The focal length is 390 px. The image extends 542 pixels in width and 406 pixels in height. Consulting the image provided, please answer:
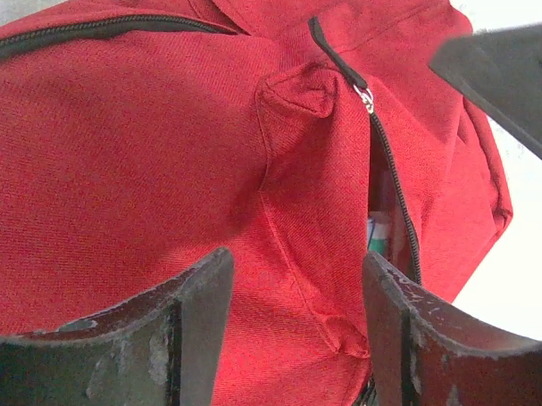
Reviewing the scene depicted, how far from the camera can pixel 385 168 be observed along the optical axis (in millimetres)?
200

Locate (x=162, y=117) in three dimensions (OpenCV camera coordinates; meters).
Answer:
(-0.049, -0.039, 0.184)

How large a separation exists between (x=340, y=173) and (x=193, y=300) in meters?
0.11

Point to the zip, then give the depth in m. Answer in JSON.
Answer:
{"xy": [389, 162], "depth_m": 0.195}

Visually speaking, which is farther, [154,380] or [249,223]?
[249,223]

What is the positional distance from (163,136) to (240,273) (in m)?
0.09

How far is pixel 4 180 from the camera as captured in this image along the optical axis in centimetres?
15.9

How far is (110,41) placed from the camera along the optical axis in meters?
0.18

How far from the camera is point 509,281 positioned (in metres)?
0.46

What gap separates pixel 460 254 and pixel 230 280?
0.23 m

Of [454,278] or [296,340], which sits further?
[454,278]

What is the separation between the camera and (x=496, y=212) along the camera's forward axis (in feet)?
1.08

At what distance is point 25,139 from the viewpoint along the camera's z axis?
0.16 m

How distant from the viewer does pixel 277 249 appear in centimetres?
22.6

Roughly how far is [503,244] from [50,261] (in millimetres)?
482

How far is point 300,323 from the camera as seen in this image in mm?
251

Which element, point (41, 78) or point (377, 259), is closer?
point (377, 259)

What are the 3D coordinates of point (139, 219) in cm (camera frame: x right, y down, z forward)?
(-6.1, 0.8, 19.0)
